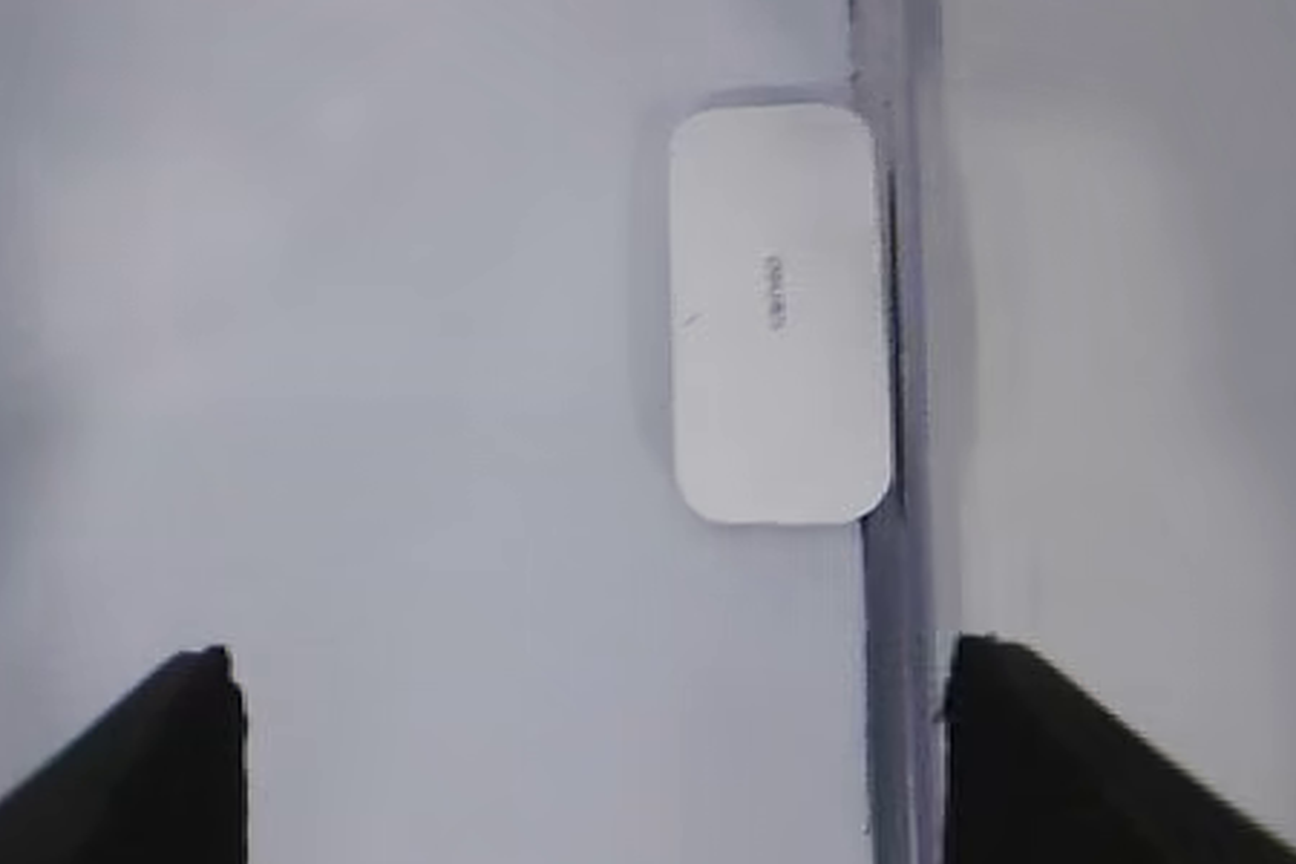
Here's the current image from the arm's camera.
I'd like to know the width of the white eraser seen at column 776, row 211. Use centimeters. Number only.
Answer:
6.0
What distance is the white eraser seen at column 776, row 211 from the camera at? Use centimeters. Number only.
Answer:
41.8
